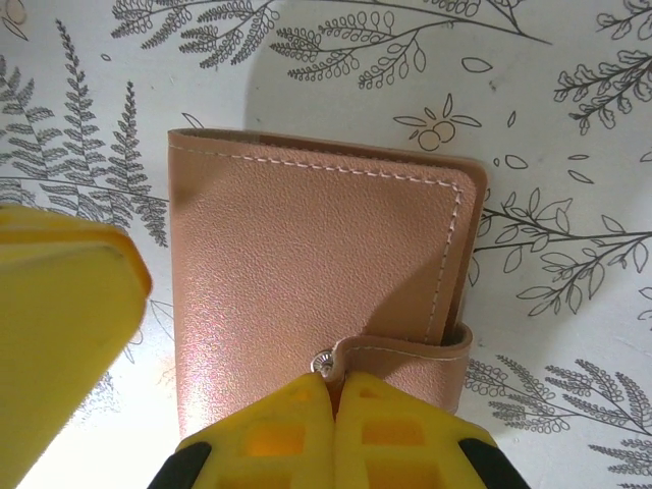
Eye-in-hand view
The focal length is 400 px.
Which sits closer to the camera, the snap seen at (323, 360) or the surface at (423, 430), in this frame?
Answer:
surface at (423, 430)
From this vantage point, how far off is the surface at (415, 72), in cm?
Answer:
9.2
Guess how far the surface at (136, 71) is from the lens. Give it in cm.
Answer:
11.3
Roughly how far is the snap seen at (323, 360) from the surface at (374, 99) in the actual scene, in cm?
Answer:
6.5
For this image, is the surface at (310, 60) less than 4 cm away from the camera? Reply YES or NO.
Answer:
NO
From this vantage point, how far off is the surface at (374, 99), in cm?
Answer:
9.6
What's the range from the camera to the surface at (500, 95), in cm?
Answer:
8.8
